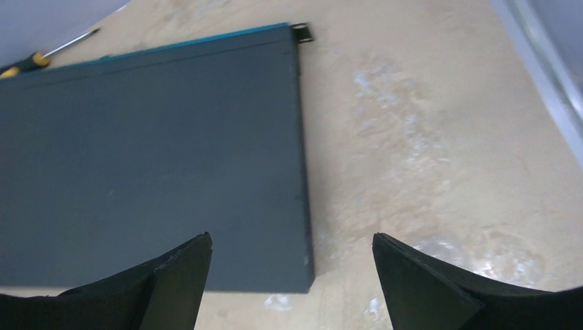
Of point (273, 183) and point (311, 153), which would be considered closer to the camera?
point (273, 183)

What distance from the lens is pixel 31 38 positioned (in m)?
0.415

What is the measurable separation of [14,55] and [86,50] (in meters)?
0.104

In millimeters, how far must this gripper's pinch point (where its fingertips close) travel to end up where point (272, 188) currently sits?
175

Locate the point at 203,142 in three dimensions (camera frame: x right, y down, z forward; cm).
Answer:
(-10.6, -2.9, 33.9)

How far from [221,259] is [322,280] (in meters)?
0.120

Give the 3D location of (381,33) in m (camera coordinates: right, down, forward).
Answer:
(0.098, -0.155, 0.340)

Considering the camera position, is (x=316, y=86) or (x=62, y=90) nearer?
(x=316, y=86)

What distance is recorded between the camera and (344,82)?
0.348 meters

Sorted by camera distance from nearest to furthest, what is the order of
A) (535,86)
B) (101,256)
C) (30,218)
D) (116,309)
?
1. (116,309)
2. (535,86)
3. (101,256)
4. (30,218)

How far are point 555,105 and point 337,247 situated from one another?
0.272m

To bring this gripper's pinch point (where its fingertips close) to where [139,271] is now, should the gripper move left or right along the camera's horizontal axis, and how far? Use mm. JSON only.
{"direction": "left", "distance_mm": 45}

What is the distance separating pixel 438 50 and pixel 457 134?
95 mm

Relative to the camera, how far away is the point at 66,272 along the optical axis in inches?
14.90

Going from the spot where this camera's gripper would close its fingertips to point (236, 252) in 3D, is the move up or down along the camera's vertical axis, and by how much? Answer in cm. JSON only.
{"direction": "down", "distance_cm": 5.6}

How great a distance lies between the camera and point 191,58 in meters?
0.345

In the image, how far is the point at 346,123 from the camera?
34.7 cm

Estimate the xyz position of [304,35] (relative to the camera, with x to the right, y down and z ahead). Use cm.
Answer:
(0.9, -15.3, 34.2)

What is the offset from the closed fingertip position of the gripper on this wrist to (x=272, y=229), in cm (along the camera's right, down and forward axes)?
(-2.3, 2.9, 17.2)

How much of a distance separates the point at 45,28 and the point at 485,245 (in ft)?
2.040

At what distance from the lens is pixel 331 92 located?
352 mm

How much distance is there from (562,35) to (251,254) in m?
0.406

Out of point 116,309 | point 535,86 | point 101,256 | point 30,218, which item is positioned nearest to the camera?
point 116,309

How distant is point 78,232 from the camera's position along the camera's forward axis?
37.6cm

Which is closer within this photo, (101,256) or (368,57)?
(368,57)

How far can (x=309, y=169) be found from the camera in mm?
355

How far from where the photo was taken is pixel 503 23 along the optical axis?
0.315m
